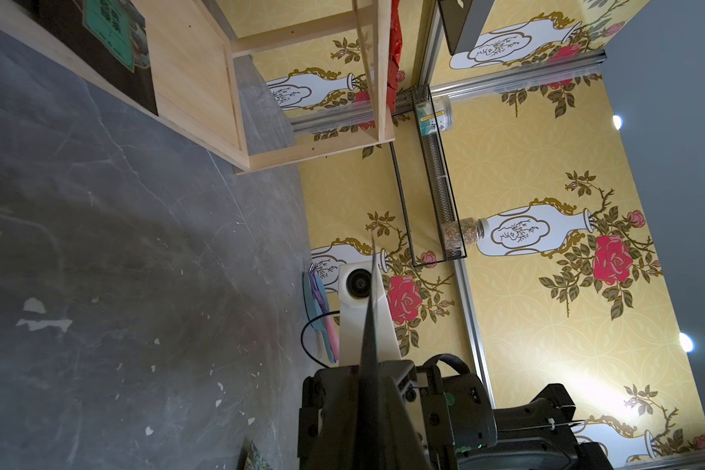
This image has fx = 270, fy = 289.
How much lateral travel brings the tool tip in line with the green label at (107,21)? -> Looks like 17.0 cm left.
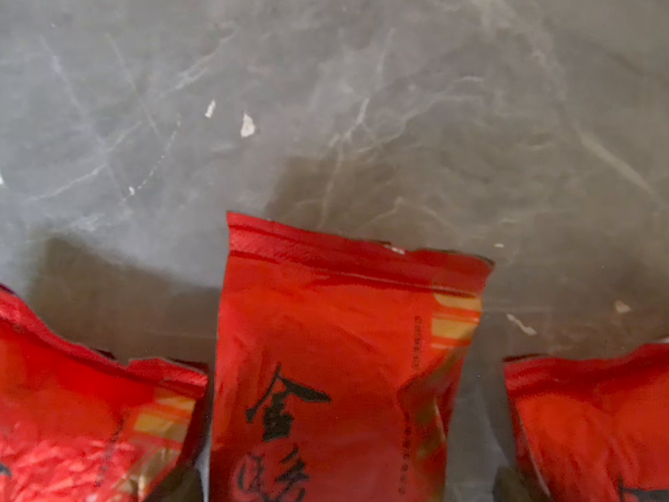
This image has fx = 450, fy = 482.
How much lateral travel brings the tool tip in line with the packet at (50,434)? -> Looks like 6.1 cm left.
